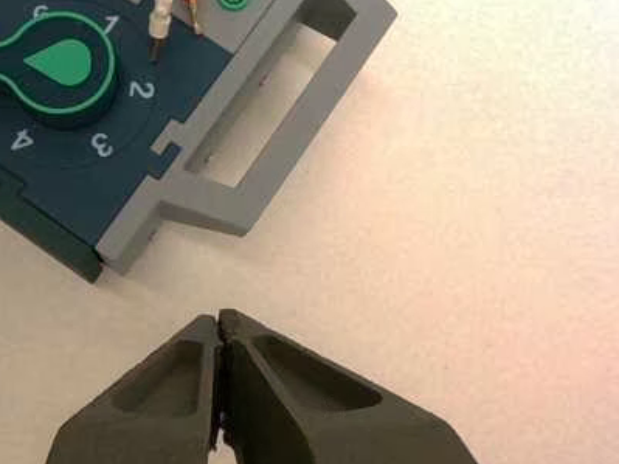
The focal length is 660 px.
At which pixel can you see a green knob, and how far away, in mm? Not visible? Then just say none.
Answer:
(48,67), 235 millimeters
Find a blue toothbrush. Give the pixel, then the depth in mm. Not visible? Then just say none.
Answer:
none
